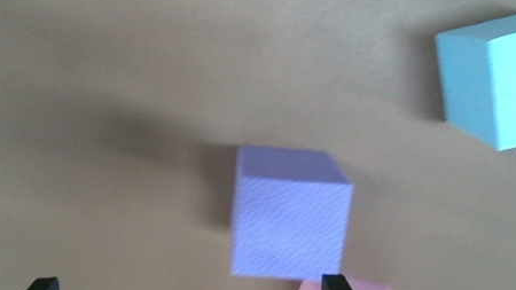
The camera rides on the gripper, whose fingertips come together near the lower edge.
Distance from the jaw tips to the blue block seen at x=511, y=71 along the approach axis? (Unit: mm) 65 millimeters
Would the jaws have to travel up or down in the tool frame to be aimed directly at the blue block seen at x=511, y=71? up
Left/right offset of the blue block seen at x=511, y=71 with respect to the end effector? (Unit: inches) 6.2 inches to the right
